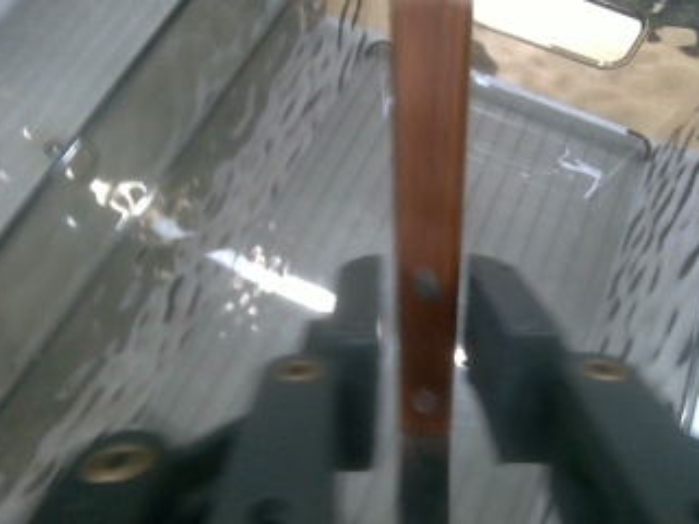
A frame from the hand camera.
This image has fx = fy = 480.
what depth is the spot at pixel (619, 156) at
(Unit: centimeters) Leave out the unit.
22
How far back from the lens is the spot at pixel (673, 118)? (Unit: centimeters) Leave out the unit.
20
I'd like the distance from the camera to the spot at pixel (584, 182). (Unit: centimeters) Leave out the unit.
22
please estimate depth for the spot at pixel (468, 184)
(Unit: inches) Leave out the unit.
9
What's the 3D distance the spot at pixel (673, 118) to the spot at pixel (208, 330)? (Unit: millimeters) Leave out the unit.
220
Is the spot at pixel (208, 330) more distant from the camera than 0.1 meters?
yep
